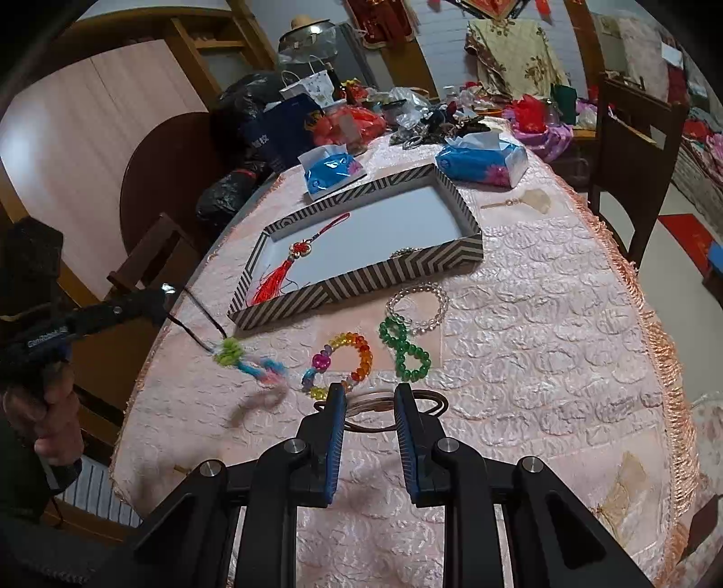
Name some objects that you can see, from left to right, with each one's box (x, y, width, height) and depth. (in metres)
- wooden chair: [120, 112, 108, 143]; 0.942 m
- black plastic bag: [196, 161, 76, 78]; 0.879 m
- black plastic bag: [210, 71, 74, 96]; 0.962 m
- striped box: [228, 164, 256, 166]; 0.295 m
- red tassel: [251, 257, 43, 48]; 0.390 m
- white paper bag: [280, 69, 54, 39]; 0.827 m
- rainbow bead bracelet: [302, 332, 71, 68]; 0.281 m
- blue tissue pack: [305, 153, 58, 45]; 0.543 m
- red plastic bag: [313, 105, 73, 41]; 0.695 m
- green bead bracelet: [379, 317, 52, 65]; 0.271 m
- blue tissue pack: [436, 139, 92, 49]; 0.323 m
- red plastic bag: [512, 94, 35, 39]; 1.111 m

